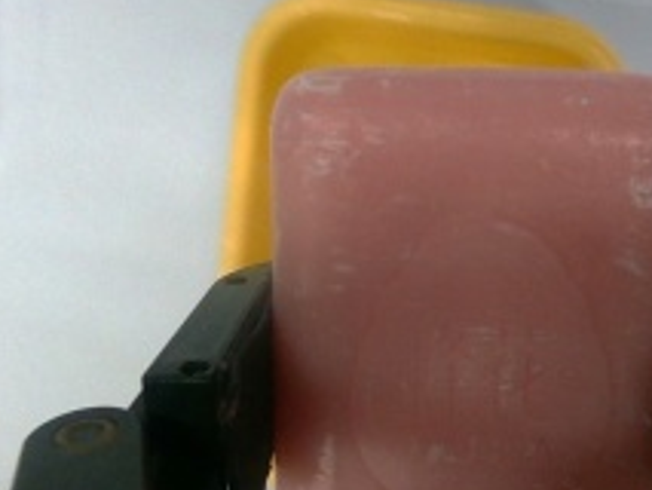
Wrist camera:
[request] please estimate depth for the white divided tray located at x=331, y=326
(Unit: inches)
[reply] Not found
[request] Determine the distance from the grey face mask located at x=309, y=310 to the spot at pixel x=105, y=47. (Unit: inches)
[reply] Grey face mask not visible
[request] Where in the image do you see the pink soap, and how far from the camera (in inches)?
[reply] x=485, y=344, 2.8 inches
